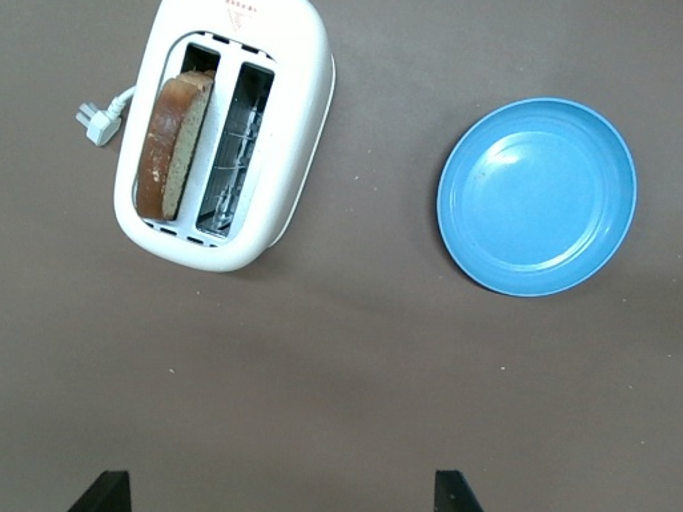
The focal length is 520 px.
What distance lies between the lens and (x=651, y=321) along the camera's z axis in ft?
1.89

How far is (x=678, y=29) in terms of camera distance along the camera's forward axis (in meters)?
0.52

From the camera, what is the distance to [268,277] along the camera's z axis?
0.56 m

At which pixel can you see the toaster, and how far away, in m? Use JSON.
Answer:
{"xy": [286, 109], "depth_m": 0.379}

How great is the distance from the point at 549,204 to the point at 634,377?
22.7cm

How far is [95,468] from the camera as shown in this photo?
0.61 metres

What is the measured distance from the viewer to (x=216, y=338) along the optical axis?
577 millimetres

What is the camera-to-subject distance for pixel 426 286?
567mm

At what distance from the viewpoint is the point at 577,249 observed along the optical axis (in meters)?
0.55

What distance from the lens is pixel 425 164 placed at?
54.4 cm

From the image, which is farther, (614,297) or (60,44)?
(614,297)

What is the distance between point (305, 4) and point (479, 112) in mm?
235

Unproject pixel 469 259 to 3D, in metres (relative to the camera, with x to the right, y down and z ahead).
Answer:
(0.133, 0.005, 0.547)

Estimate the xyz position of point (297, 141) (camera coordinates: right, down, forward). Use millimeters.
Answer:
(-33, -85, 391)

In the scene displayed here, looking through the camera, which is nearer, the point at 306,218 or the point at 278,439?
the point at 306,218

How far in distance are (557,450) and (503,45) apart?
1.479 feet

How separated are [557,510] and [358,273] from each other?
381mm

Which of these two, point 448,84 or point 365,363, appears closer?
point 448,84
